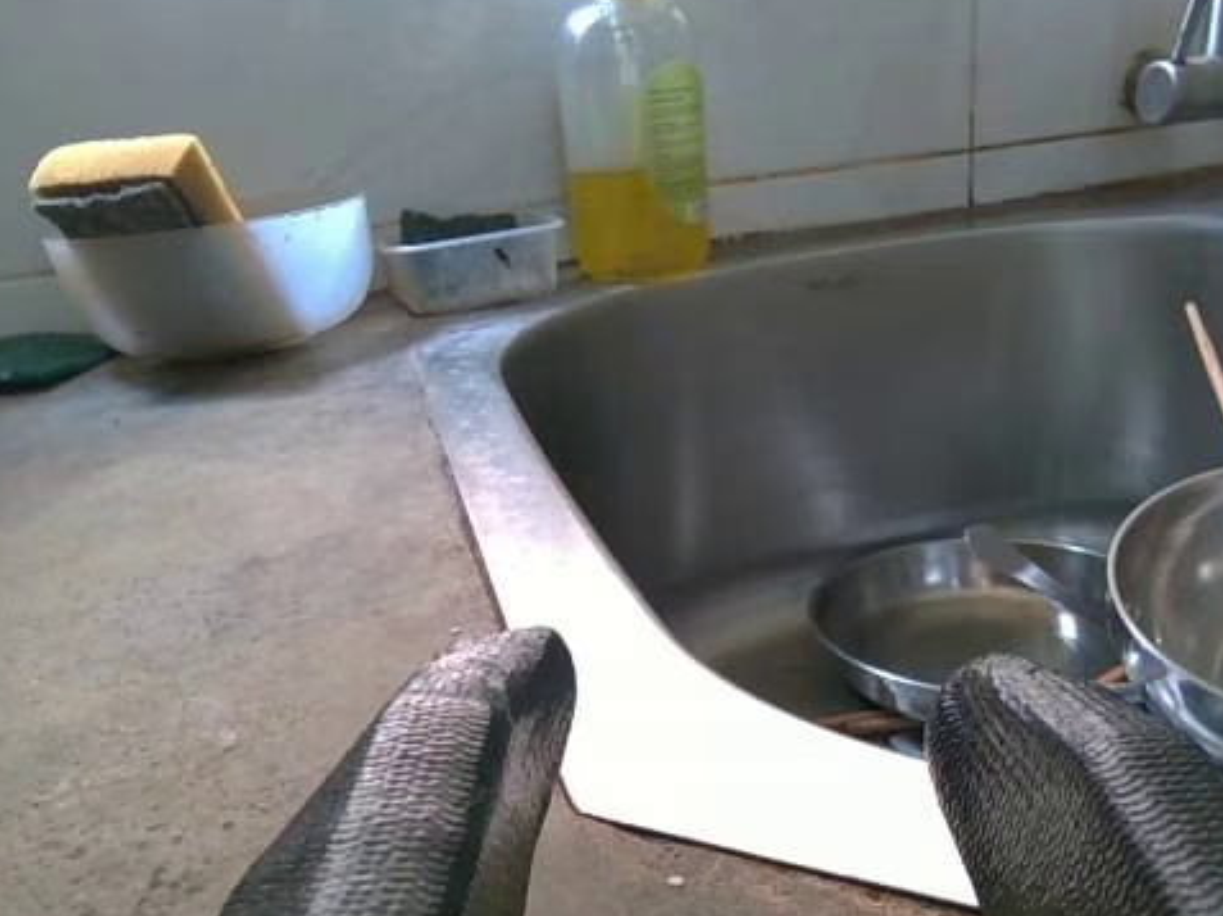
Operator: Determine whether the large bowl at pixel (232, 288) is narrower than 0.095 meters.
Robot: yes
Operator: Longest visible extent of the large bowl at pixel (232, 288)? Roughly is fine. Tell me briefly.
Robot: It's about 0.12 meters long.
